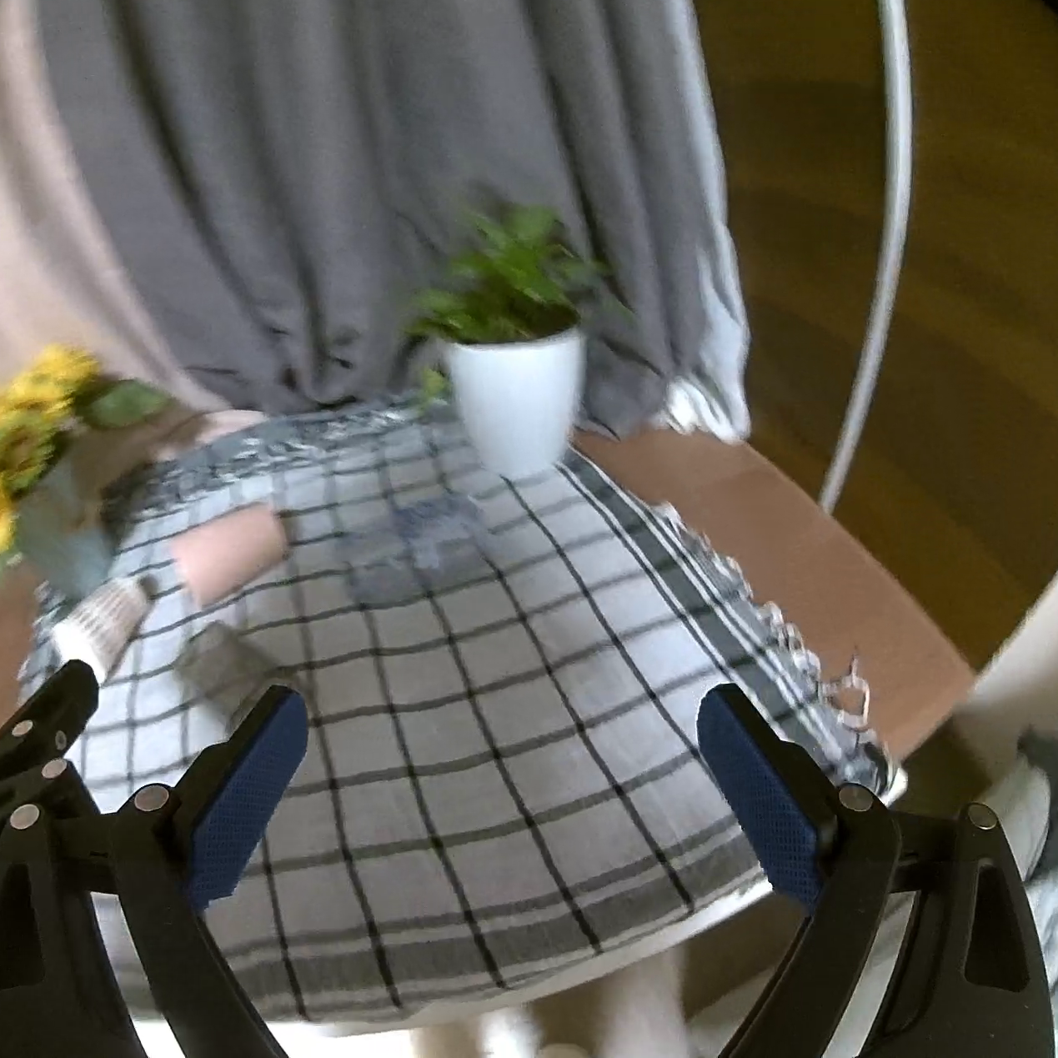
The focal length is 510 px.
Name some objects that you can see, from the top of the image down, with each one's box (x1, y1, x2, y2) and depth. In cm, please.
- potted green plant: [410, 207, 602, 479], 46.6 cm
- checkered tablecloth: [69, 411, 893, 1021], 30.6 cm
- clear plastic container: [338, 494, 490, 607], 47.6 cm
- pink cup: [169, 504, 288, 607], 41.2 cm
- clear plastic container: [174, 622, 305, 734], 32.0 cm

